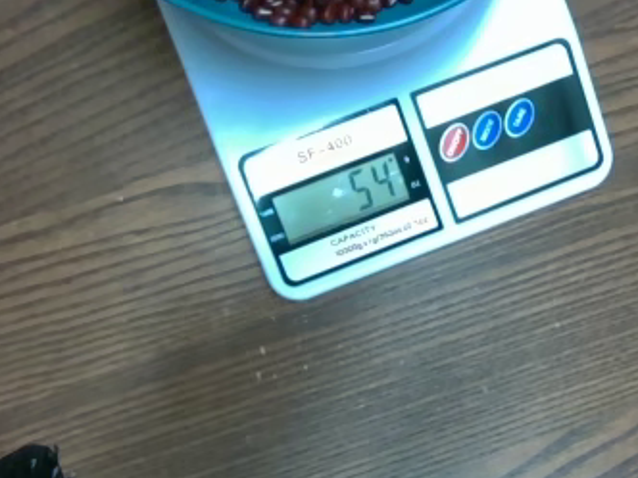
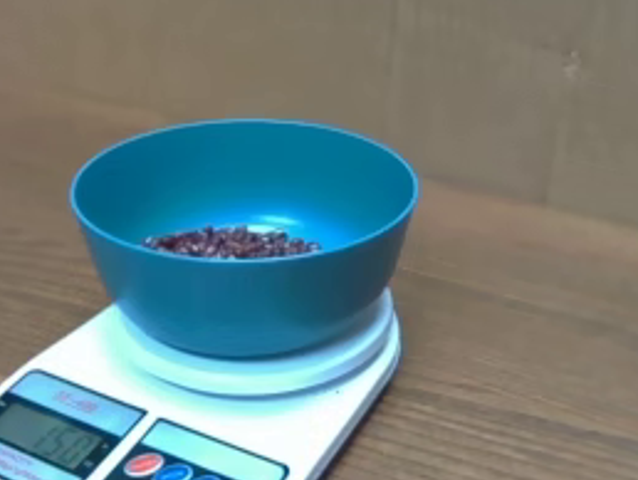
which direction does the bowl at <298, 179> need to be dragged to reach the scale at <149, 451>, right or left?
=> left
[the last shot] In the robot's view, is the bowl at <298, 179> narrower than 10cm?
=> no
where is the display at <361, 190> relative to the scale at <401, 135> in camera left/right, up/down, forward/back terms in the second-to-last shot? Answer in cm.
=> 1.5cm to the left, then 2.2cm down, then 0.2cm forward
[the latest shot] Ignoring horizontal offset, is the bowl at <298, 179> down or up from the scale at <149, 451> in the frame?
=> up
